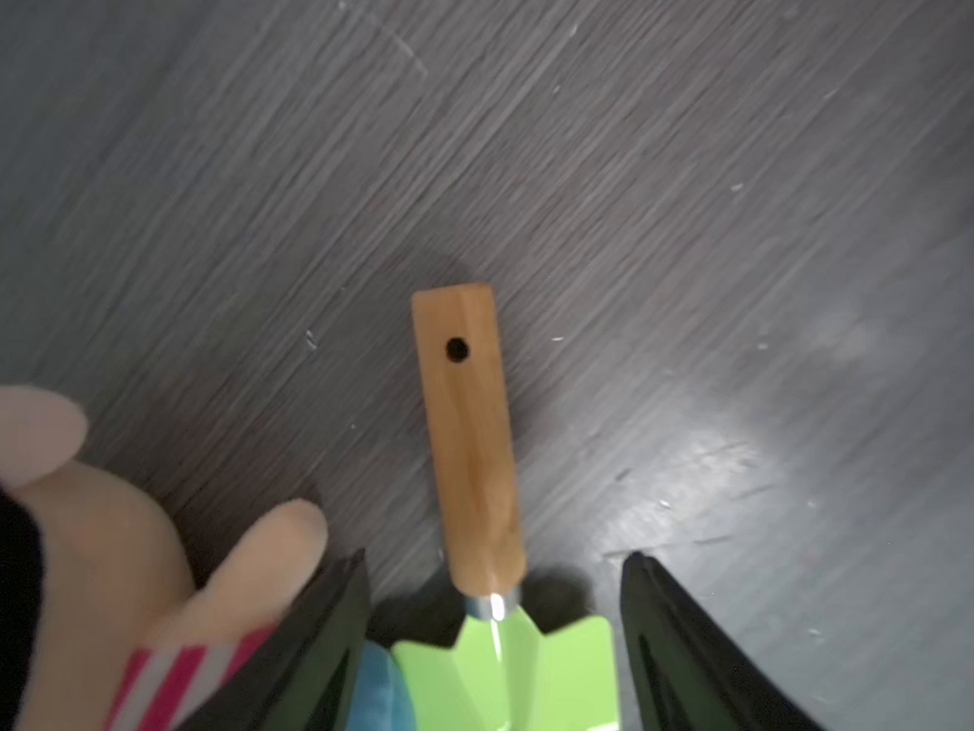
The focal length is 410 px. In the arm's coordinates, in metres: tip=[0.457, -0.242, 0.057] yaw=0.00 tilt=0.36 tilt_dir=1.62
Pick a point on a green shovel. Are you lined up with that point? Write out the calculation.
Green shovel: pixel (514, 678)
Where the gripper would land: (487, 550)
Error right in the image ≈ 0.008 m
Error up in the image ≈ -0.047 m
Image right, in the arm's axes = (cos(yaw), sin(yaw)) = (cos(0.00), sin(0.00)) = (1.000, 0.000)
Image up, in the arm's axes = (-sin(yaw), cos(yaw)) = (0.000, 1.000)
Move = error right × image right + error up × image up = 0.008 × (1.000, 0.000) + (-0.047) × (0.000, 1.000) = (0.008, -0.047) m
New position = tip + move = (0.457, -0.242) + (0.008, -0.047) = (0.465, -0.289) m
Length of the move = √(0.008² + (-0.047)²) = 0.048 m
Lined up (within 0.02 m)? 0.048 ≥ 0.02, so no
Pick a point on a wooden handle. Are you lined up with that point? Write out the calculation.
Wooden handle: pixel (453, 313)
Where the gripper would land: (487, 550)
Error right in the image ≈ -0.007 m
Error up in the image ≈ 0.058 m
Image right, in the arm's axes = (cos(yaw), sin(yaw)) = (cos(0.00), sin(0.00)) = (1.000, 0.000)
Image up, in the arm's axes = (-sin(yaw), cos(yaw)) = (0.000, 1.000)
Move = error right × image right + error up × image up = -0.007 × (1.000, 0.000) + 0.058 × (0.000, 1.000) = (-0.007, 0.058) m
New position = tip + move = (0.457, -0.242) + (-0.007, 0.058) = (0.450, -0.184) m
Length of the move = √((-0.007)² + 0.058²) = 0.058 m
Lined up (within 0.02 m)? 0.058 ≥ 0.02, so no
